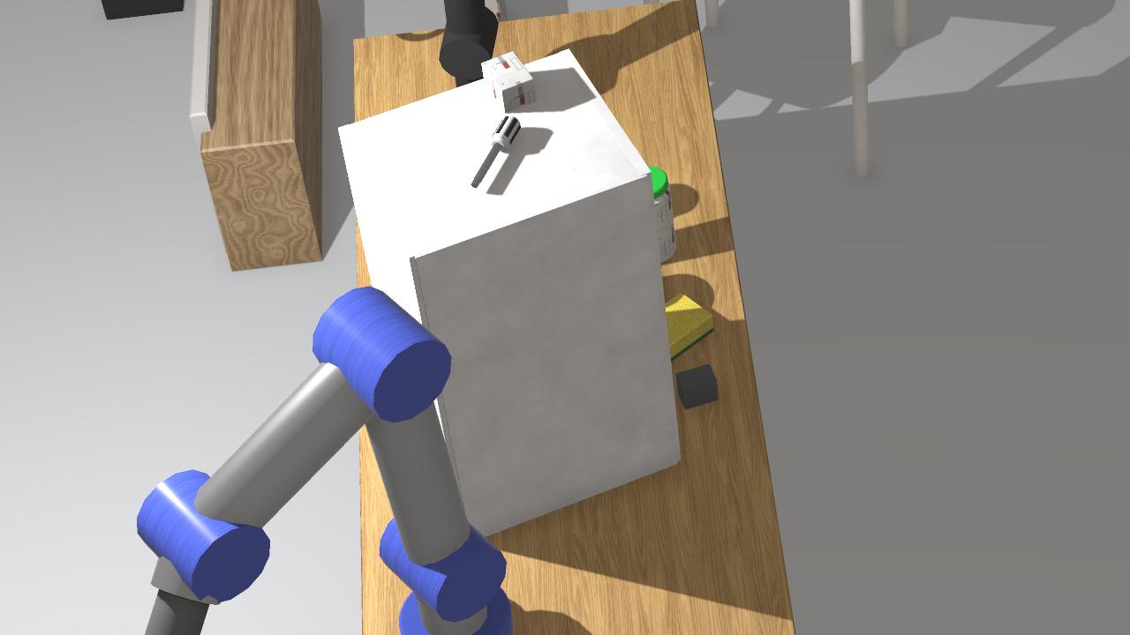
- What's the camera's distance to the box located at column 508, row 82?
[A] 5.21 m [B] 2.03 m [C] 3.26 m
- C
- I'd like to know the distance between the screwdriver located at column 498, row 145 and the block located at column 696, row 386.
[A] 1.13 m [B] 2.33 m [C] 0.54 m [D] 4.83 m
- C
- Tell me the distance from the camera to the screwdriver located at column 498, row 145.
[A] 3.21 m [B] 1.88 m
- A
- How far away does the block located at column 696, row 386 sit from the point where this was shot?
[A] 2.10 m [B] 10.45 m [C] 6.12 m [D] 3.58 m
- D
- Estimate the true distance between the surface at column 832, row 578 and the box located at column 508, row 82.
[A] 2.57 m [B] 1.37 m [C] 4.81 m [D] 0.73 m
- B
